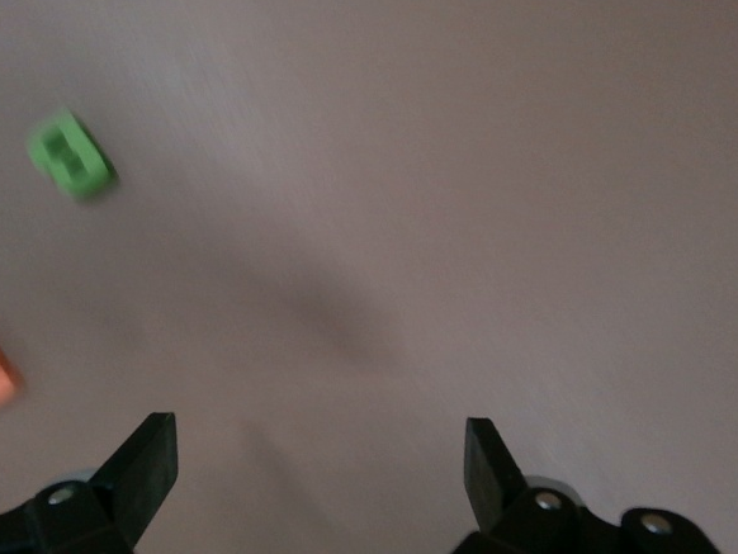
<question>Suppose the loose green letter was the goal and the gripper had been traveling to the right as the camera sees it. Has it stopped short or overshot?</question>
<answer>overshot</answer>
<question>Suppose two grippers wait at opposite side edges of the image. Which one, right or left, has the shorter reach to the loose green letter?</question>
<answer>left</answer>
